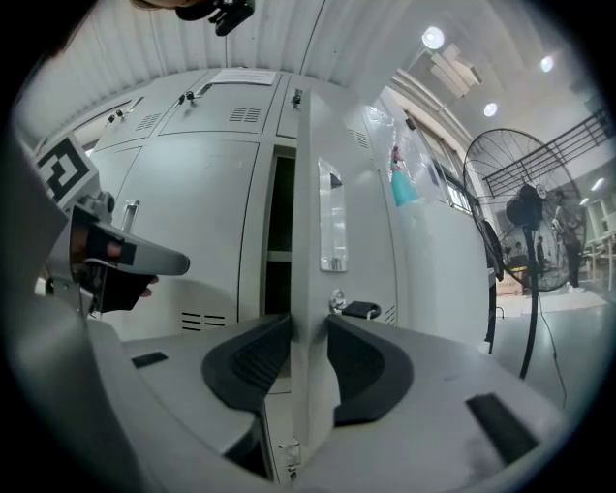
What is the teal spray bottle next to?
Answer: The grey metal cabinet
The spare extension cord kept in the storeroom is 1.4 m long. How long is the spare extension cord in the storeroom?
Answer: The spare extension cord is 1.4 m long.
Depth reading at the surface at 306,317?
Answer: 10.4 centimetres
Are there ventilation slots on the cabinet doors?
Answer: Yes, the cabinet doors have ventilation slots.
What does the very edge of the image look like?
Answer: The corners are dark, with a rounded black border around the wide-angle view.
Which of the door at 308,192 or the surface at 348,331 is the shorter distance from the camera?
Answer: the surface at 348,331
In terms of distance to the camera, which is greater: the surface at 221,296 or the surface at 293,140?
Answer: the surface at 293,140
